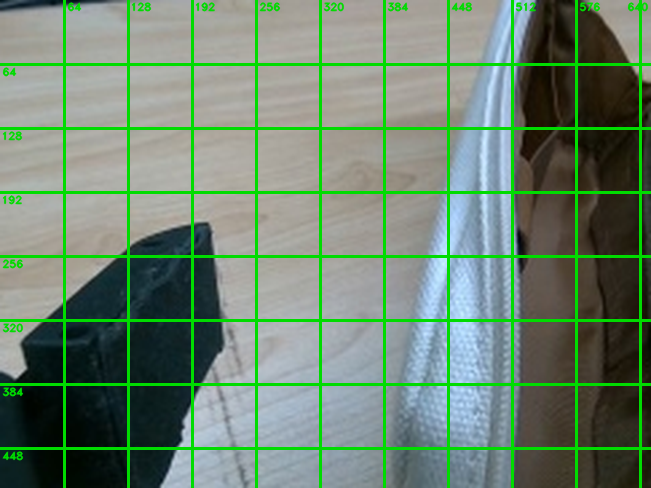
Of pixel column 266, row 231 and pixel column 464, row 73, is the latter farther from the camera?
Yes.
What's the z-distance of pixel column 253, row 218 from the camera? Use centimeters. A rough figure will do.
That's 24cm.
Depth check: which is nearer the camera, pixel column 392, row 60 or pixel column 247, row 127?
pixel column 247, row 127
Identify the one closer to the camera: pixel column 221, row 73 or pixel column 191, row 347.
Closer: pixel column 191, row 347
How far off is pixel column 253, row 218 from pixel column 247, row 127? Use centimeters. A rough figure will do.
My estimate is 6cm.
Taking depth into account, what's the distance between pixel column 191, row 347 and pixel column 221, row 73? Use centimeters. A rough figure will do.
23cm or so.
